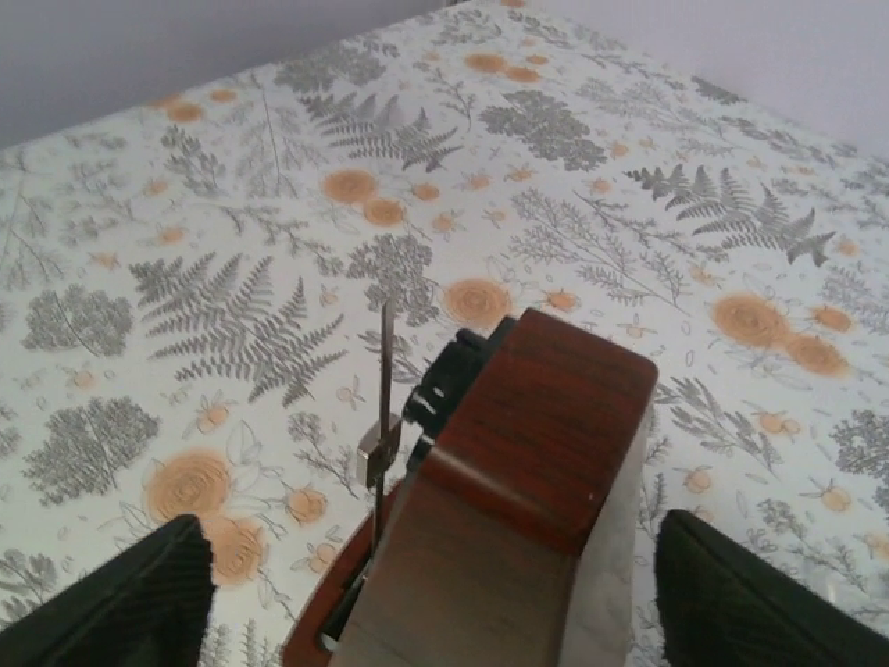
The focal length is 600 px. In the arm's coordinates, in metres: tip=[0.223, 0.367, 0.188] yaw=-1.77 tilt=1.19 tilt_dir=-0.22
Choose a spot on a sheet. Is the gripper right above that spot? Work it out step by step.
Sheet: at (114, 288)
Where the gripper would land: (438, 551)
Gap right in the picture ≈ -0.196 m
Gap up in the picture ≈ 0.230 m
Picture right, in the arm's axes = (cos(yaw), sin(yaw)) = (cos(-1.77), sin(-1.77)) = (-0.198, -0.980)
Picture up, in the arm's axes = (-sin(yaw), cos(yaw)) = (0.980, -0.198)
Move = gap right × picture right + gap up × picture up = -0.196 × (-0.198, -0.980) + 0.230 × (0.980, -0.198) = (0.264, 0.147) m
New position = tip + move = (0.223, 0.367) + (0.264, 0.147) = (0.487, 0.514) m
Length of the move = √(0.264² + 0.147²) = 0.302 m
Lined up (within 0.02 m)? 0.302 ≥ 0.02, so no
